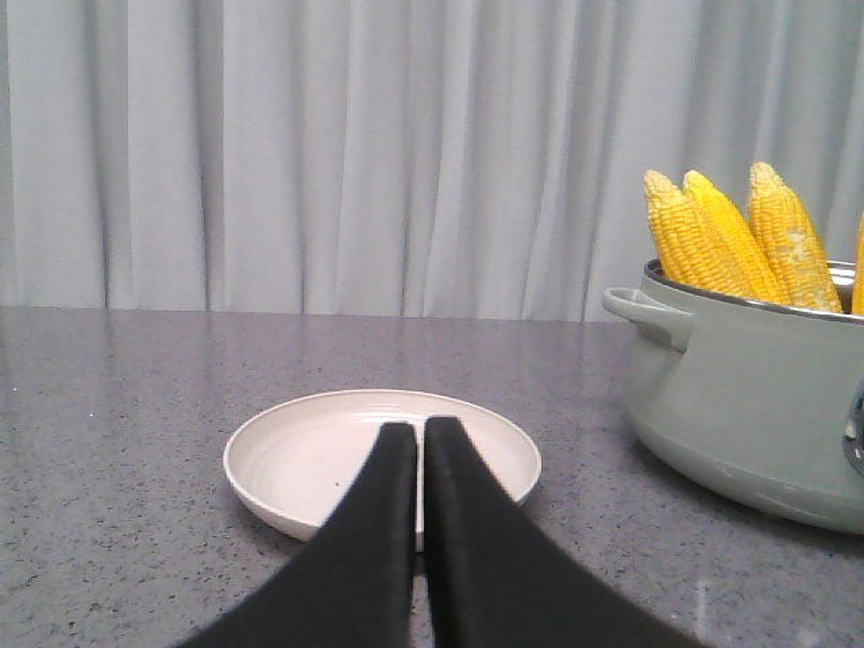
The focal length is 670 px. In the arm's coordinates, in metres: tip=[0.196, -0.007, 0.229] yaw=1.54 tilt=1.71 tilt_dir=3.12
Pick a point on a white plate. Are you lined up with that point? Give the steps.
White plate: at (312, 451)
Where the gripper would land if lowered straight down: below the picture
Gap right in the picture ≈ -0.060 m
Gap up in the picture ≈ 0.307 m
Picture right, in the arm's axes = (cos(yaw), sin(yaw)) = (cos(1.54), sin(1.54)) = (0.031, 1.000)
Picture up, in the arm's axes = (-sin(yaw), cos(yaw)) = (-1.000, 0.031)
Move = gap right × picture right + gap up × picture up = -0.060 × (0.031, 1.000) + 0.307 × (-1.000, 0.031) = (-0.309, -0.050) m
Goal = tip + move = (0.196, -0.007) + (-0.309, -0.050) = (-0.113, -0.057) m
Distance to move = √((-0.309)² + (-0.050)²) = 0.313 m
Lined up (within 0.02 m)? 0.313 ≥ 0.02, so no
